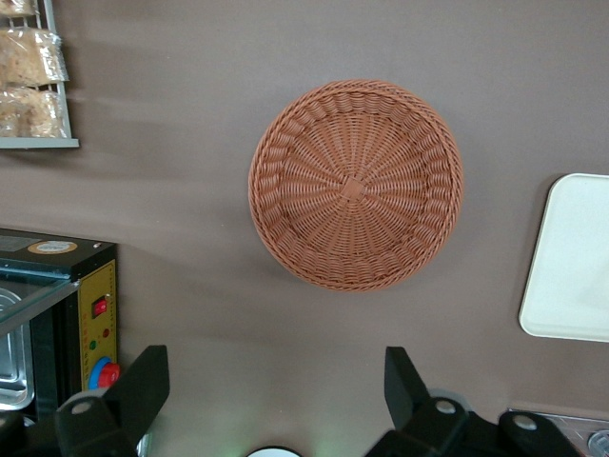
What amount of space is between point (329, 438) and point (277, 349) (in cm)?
20.3

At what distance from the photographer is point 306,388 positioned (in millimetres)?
650

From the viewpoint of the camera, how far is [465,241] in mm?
574

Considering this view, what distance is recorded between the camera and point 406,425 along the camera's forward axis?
97mm

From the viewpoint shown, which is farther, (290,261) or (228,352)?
(228,352)

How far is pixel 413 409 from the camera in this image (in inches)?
4.40

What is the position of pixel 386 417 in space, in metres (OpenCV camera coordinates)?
(0.143, 0.329, 0.658)

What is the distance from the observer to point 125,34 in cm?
52.0

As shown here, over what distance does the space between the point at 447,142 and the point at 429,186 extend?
0.074 meters

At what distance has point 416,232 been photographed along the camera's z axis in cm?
55.0

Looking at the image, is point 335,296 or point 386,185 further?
point 335,296

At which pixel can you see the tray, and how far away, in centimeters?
(571,262), 57.4 centimeters

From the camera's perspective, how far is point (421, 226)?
1.795 ft

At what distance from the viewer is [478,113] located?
527mm

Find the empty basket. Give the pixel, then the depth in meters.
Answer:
(354, 186), 0.545 meters

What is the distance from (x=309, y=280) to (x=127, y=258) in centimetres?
30.5

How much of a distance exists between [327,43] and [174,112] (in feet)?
0.797

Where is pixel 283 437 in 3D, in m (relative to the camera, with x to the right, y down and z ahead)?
(-0.044, 0.376, 0.677)

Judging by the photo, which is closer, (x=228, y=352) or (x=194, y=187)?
(x=194, y=187)
